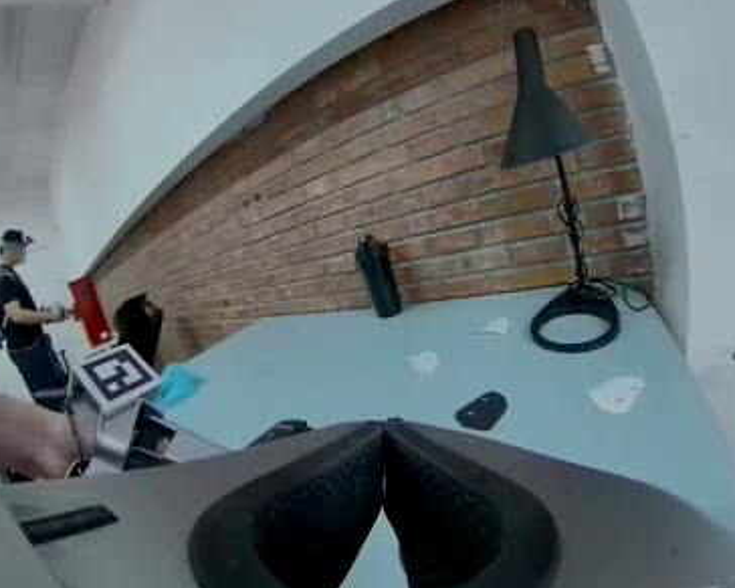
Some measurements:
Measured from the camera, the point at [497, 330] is 52.1 centimetres away.
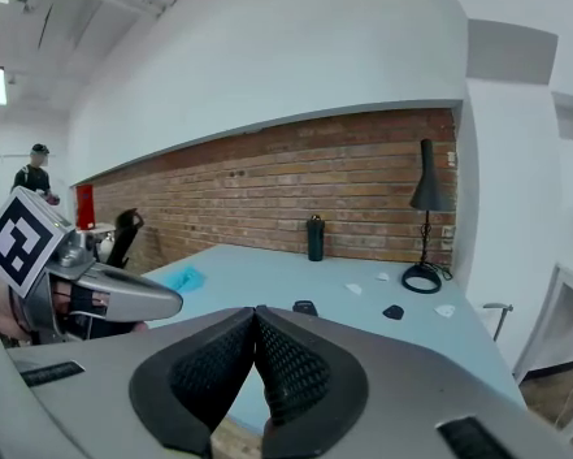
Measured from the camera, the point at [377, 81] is 61.4 centimetres away.
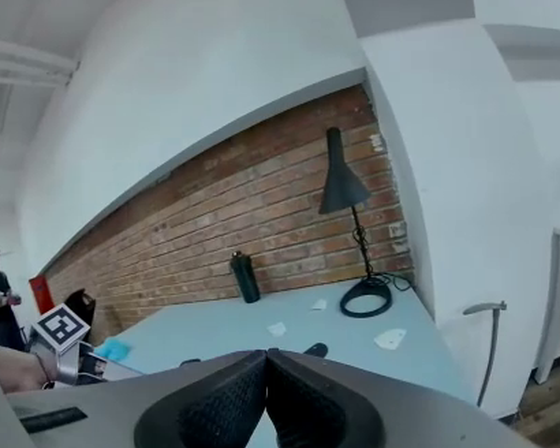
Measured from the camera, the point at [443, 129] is 43.5 centimetres away.
